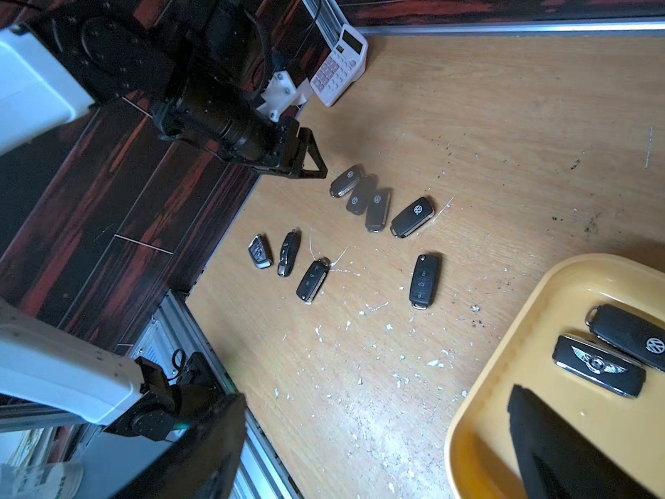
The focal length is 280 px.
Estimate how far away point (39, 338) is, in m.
0.29
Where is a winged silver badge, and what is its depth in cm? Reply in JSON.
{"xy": [597, 364], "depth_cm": 25.9}
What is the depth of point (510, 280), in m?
0.34
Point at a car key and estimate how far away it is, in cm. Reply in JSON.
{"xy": [619, 328], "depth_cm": 26.1}
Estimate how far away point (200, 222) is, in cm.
67.2
